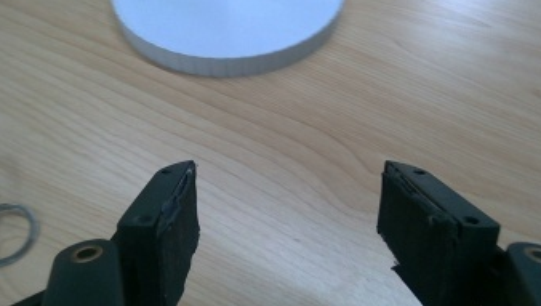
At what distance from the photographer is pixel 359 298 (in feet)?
0.507

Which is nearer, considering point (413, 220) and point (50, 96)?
point (413, 220)

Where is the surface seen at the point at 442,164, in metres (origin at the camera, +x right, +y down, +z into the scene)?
(0.095, 0.006, 0.196)

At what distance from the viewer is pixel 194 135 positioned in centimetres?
19.9

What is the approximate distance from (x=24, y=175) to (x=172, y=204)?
149mm

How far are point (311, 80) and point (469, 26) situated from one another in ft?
0.436

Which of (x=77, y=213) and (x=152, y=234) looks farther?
(x=77, y=213)

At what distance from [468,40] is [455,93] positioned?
5.5cm

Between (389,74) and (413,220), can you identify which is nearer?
(413,220)

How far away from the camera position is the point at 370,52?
0.795 ft

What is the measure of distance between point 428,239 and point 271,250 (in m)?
0.097

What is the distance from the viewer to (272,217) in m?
0.174

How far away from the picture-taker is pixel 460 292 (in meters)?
0.072

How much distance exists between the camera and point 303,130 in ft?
0.669

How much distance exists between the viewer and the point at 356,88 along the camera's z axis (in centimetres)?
22.3

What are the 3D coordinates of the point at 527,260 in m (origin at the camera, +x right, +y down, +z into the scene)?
(0.047, 0.020, 0.064)

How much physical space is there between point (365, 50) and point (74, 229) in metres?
0.209

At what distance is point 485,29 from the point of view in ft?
0.852

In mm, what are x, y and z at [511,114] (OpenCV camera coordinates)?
(147, -23, 218)

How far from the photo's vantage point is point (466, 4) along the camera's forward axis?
276mm

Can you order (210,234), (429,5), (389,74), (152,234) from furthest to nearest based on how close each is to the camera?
1. (429,5)
2. (389,74)
3. (210,234)
4. (152,234)

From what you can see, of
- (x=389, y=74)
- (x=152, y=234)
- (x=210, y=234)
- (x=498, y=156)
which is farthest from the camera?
(x=389, y=74)

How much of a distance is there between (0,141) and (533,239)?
289 millimetres
